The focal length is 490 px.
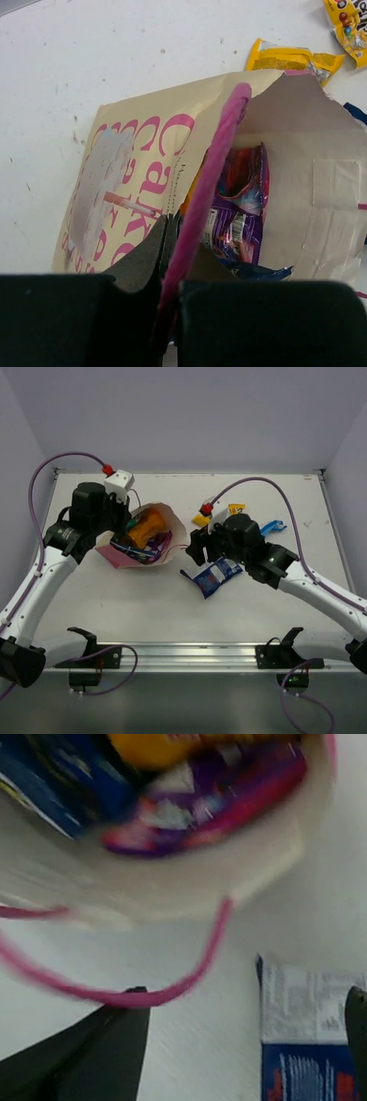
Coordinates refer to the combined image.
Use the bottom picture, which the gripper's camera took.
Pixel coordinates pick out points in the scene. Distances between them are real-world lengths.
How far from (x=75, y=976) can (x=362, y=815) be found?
262 millimetres

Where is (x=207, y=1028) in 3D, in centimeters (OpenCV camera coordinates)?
(1.9, 8.3, 36.6)

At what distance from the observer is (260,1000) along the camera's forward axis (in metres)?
0.360

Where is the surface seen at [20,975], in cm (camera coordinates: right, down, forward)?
(-13.3, 4.8, 42.4)

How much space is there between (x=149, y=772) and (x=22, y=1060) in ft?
0.865

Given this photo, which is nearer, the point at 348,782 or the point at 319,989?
the point at 319,989

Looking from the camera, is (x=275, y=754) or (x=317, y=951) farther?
(x=317, y=951)

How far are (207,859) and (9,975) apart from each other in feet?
0.774

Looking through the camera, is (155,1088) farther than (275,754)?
Yes

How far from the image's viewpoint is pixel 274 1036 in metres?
0.315

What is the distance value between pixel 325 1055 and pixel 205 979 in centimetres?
11.0

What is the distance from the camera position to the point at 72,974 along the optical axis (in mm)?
410

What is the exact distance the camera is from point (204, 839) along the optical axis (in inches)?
11.35

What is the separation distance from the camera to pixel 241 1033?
1.174ft

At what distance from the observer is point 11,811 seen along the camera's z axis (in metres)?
0.286

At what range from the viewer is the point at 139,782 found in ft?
1.065

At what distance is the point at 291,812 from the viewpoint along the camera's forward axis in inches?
10.11
